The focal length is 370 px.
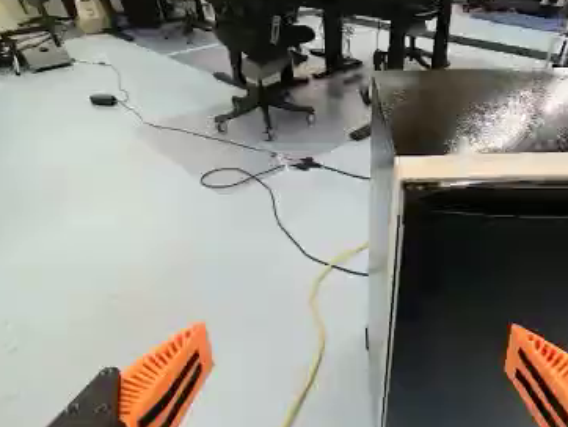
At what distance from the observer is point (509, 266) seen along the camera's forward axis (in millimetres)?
385

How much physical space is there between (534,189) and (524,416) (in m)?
0.492

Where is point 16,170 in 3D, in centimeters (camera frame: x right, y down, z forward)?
(-143.1, -21.6, 240.2)

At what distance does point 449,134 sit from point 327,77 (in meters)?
3.138

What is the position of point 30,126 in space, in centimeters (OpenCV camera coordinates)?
(-166.8, -56.3, 297.7)

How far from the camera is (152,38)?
16.772 ft

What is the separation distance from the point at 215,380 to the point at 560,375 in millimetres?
1097

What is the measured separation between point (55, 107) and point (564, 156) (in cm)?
356.2

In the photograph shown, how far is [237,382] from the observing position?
1.066m

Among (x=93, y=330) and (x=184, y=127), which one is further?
(x=184, y=127)

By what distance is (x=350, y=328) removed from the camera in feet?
3.777

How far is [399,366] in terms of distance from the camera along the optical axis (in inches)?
20.36

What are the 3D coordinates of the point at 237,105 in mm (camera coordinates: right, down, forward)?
(-286, -716, 2762)

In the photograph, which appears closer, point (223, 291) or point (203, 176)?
point (223, 291)

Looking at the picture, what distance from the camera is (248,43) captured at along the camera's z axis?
2.102 metres

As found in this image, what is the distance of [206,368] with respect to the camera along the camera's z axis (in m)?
0.180

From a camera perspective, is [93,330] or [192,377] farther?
[93,330]

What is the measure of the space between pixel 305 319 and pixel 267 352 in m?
0.161

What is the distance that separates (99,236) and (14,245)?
34.0 cm

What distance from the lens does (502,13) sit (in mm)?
5288

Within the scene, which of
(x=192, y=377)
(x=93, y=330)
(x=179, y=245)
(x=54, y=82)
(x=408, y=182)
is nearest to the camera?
(x=192, y=377)

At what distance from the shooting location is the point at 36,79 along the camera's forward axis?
395.7cm

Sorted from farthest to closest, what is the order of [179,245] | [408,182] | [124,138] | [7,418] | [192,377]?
[124,138] → [179,245] → [7,418] → [408,182] → [192,377]
